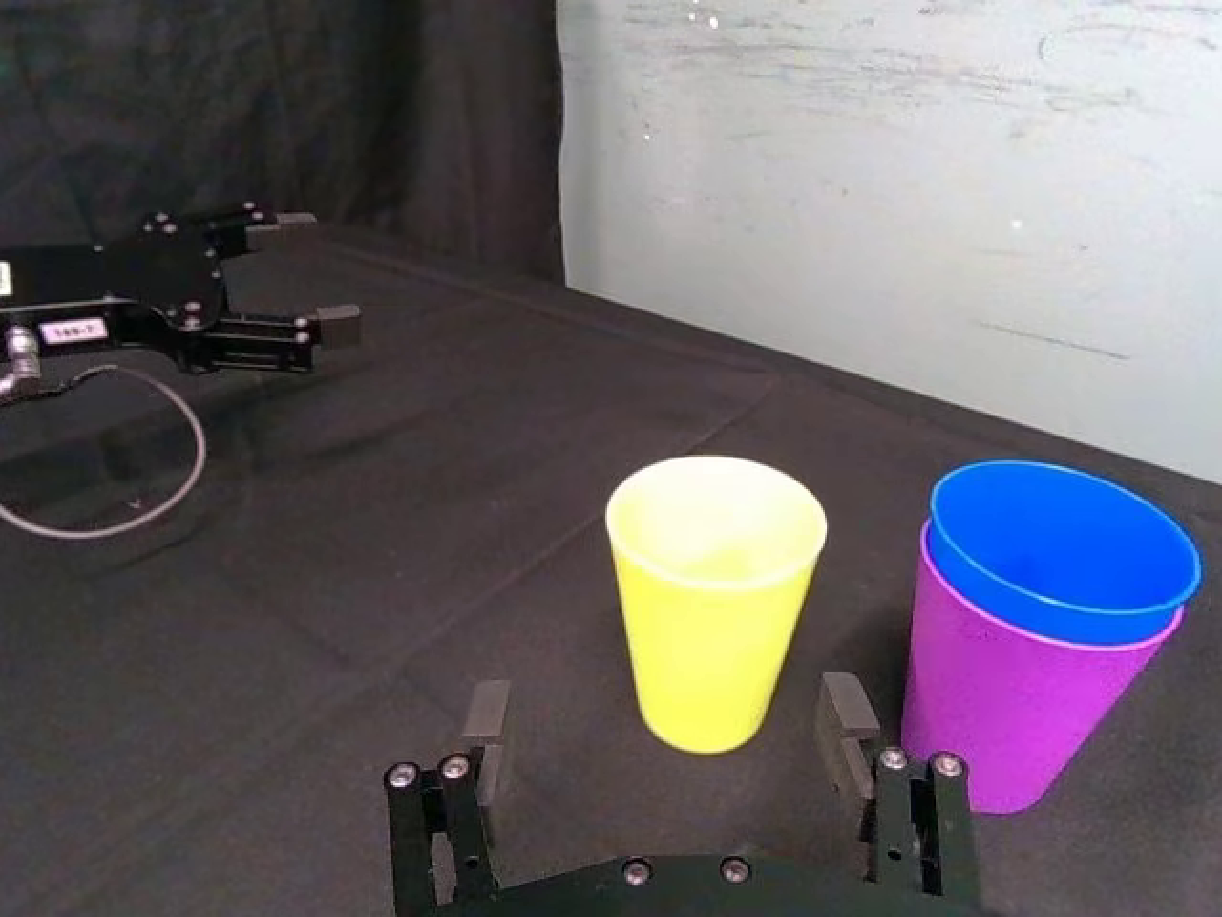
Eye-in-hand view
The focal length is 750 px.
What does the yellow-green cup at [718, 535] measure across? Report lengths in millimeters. 55 mm
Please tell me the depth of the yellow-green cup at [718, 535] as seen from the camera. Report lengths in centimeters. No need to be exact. 25 cm
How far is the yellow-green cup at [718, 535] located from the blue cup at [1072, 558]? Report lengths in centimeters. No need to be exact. 11 cm
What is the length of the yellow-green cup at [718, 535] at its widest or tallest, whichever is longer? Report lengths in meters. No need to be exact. 0.09 m
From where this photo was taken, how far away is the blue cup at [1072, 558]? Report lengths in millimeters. 224 mm
